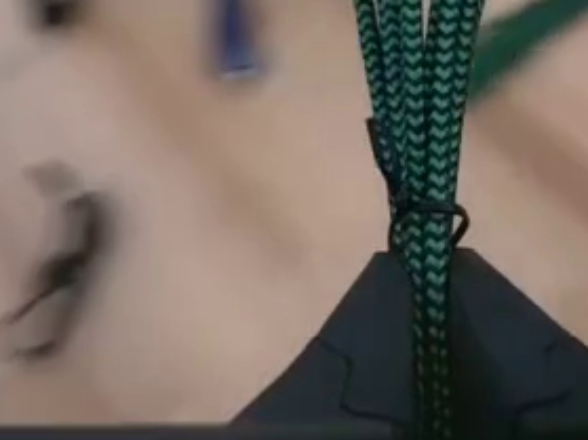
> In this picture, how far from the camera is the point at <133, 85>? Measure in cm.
44.4 centimetres
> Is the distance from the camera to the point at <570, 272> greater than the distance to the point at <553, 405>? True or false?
true
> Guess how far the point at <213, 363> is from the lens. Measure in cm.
35.9 centimetres
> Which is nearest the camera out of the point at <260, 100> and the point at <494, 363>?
the point at <494, 363>
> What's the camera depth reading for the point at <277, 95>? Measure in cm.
40.9 centimetres
